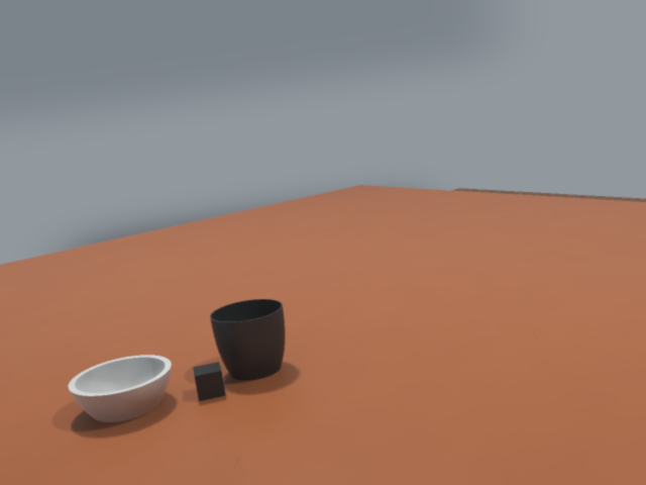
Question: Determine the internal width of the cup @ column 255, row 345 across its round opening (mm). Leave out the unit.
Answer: 62

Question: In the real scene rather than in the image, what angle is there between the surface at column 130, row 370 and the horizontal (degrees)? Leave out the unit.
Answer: 69

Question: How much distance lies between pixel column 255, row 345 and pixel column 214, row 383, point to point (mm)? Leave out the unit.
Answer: 46

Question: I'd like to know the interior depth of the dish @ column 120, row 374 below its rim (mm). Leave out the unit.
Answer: 27

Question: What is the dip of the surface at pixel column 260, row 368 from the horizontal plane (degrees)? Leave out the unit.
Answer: 72

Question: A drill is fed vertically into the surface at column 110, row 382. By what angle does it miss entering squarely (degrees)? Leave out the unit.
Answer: 63

